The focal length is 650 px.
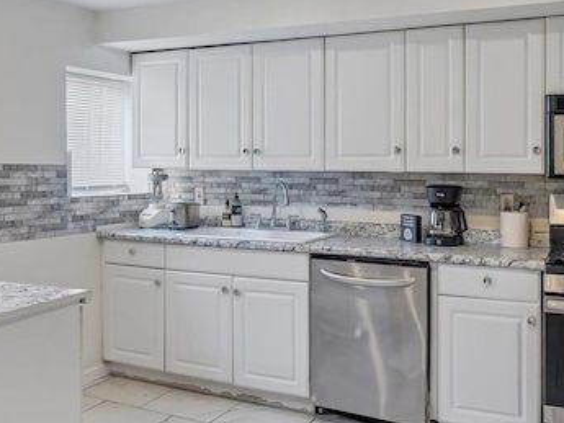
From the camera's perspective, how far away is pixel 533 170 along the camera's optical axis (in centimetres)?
322

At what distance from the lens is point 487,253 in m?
3.16

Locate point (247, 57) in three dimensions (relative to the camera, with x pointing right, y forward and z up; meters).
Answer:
(-0.20, 3.82, 0.91)

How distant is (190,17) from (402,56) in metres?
1.20

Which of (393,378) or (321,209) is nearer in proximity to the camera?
(393,378)

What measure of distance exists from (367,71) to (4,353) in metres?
2.39

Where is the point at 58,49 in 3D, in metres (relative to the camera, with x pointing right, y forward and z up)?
(-1.28, 3.64, 0.93)

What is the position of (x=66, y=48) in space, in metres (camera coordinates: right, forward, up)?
(-1.26, 3.71, 0.95)

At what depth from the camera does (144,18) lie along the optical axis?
376 centimetres

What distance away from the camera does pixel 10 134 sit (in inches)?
132

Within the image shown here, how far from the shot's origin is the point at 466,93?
3.31m

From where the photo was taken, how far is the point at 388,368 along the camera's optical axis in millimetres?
3234

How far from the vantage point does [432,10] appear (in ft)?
10.1

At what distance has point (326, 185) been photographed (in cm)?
401

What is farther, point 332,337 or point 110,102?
point 110,102

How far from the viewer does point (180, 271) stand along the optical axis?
3.74 m

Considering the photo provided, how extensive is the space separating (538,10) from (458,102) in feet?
1.84

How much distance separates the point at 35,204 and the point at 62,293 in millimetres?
1600

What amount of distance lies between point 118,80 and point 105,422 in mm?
2179

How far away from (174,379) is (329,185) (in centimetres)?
149
